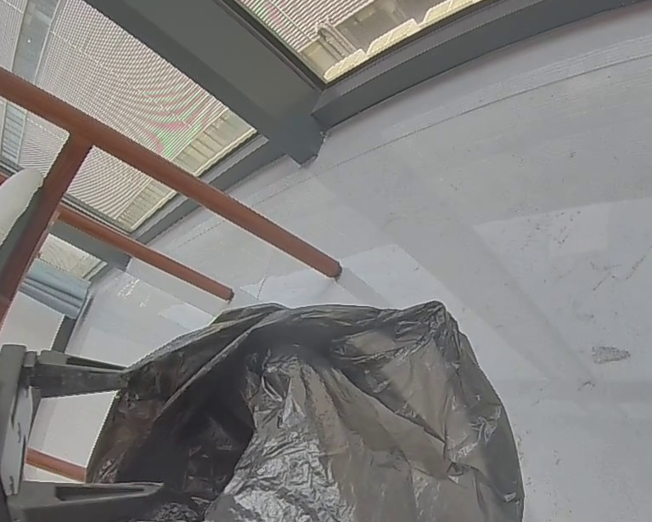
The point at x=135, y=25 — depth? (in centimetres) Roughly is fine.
71 centimetres
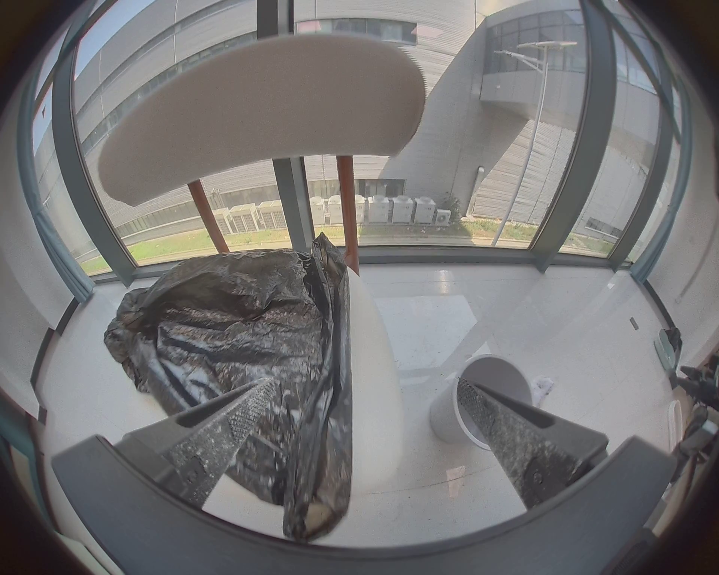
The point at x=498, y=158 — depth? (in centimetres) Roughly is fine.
66 centimetres
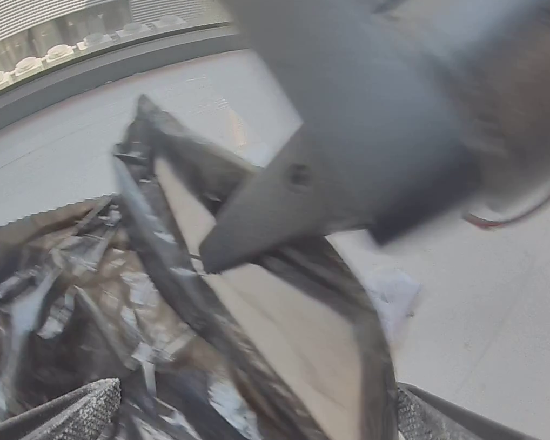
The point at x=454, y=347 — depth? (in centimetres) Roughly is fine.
39 centimetres
